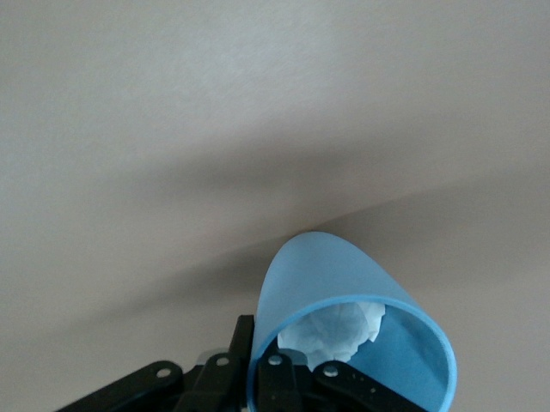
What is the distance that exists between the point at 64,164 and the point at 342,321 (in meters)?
0.190

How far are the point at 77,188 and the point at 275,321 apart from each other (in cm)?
15.9

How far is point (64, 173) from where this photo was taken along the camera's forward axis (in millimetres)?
204

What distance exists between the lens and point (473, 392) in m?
0.266

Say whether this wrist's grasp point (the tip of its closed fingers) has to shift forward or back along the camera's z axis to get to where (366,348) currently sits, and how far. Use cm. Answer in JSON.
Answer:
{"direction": "forward", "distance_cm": 2.5}

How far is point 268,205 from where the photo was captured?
0.705 feet

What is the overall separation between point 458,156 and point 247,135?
0.134 m

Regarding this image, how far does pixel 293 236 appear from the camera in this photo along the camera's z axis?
22.2 centimetres

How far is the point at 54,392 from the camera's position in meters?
0.249

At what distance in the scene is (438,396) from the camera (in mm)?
135

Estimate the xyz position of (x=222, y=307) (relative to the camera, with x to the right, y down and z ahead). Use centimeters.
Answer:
(-3.9, 6.9, 23.5)

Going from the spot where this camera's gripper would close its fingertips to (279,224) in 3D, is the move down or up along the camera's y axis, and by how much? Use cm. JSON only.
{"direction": "up", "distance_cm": 5.3}

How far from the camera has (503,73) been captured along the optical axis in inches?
7.78

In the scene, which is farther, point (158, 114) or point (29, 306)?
point (29, 306)

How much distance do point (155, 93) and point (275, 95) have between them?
0.229ft

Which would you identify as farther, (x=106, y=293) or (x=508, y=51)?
(x=106, y=293)

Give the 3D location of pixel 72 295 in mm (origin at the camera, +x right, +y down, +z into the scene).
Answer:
(-141, 59, 227)

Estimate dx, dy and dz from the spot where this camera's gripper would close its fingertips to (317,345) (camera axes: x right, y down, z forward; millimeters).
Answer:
(32, 11, 16)

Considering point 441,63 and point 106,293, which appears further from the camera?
point 106,293

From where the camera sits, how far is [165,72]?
190 millimetres

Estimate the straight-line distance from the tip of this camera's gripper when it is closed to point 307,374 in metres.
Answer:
0.053

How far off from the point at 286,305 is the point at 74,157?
16.2 centimetres

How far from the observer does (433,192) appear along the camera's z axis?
0.217 m

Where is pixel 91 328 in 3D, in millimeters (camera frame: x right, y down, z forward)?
(-133, 85, 235)

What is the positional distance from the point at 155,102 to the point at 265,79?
2.60 inches
